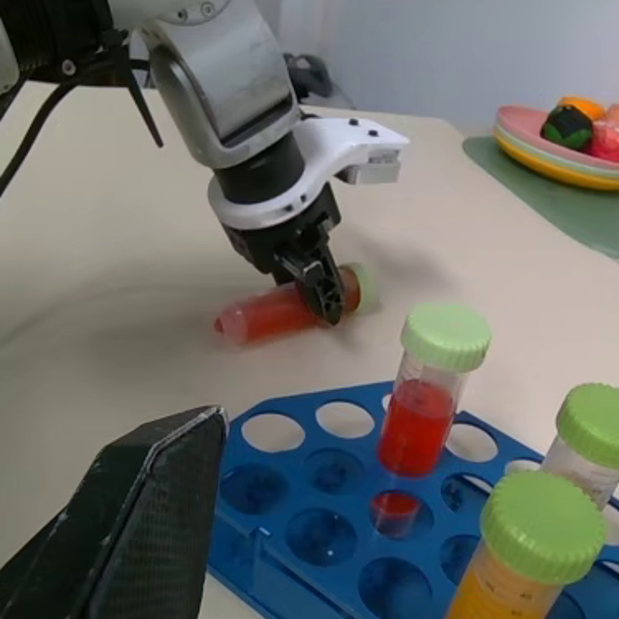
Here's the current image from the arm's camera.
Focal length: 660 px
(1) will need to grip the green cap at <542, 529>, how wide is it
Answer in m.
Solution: About 0.033 meters, judging by the image.
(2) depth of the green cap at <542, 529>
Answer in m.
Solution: Its depth is about 0.181 meters.
